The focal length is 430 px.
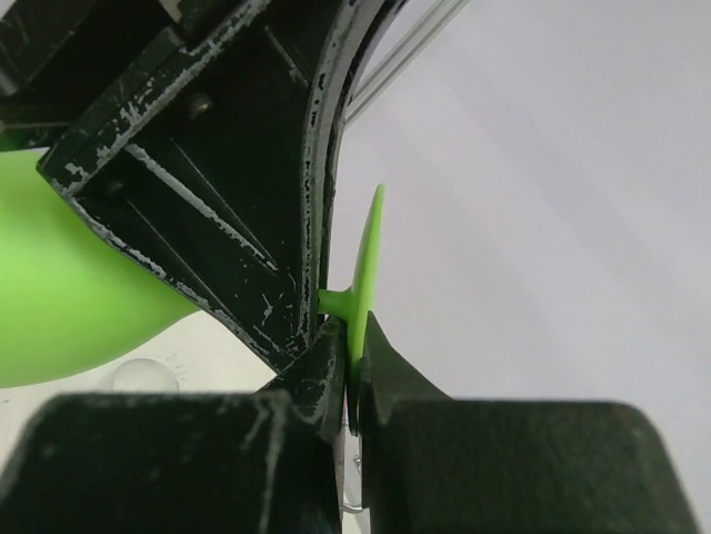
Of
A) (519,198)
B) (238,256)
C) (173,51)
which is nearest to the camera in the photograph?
(173,51)

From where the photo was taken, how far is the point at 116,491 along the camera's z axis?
0.100 feet

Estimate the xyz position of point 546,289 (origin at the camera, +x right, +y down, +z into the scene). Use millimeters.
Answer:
(260, 27, 593)

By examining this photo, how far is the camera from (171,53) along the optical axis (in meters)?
0.083

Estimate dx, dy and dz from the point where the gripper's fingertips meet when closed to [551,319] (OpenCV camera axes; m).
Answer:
(0.266, 0.050, 0.436)

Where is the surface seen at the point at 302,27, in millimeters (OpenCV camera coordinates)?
(-11, -49, 87)

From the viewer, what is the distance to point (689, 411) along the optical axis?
491mm

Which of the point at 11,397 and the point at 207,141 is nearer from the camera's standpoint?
the point at 207,141

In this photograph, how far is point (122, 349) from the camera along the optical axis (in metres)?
0.136

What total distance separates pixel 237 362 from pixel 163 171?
63.1cm

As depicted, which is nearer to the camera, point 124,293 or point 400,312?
point 124,293

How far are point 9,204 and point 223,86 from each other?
6.6 cm

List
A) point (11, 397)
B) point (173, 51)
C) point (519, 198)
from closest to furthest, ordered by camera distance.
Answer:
point (173, 51) → point (11, 397) → point (519, 198)

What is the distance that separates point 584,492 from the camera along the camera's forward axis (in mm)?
30

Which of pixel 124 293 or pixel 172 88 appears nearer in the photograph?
pixel 172 88

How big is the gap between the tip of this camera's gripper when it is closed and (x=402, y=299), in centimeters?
57.0

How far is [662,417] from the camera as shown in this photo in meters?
0.504

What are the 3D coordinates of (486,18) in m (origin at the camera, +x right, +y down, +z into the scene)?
(0.209, -0.407, 0.694)

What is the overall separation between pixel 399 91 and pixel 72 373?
0.747m

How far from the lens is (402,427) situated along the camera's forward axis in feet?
0.121

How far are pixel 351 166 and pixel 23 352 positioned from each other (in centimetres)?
73.0

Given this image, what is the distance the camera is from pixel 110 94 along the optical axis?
0.285ft

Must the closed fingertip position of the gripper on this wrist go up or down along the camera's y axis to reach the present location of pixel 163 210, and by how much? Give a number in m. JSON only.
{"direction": "up", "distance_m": 0.033}

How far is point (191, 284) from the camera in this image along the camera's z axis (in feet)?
0.389

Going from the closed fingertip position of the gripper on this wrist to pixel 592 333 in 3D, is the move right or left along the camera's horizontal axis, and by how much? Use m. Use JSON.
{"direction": "right", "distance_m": 0.306}

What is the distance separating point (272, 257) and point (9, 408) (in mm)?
473

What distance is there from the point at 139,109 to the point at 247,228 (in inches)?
1.43
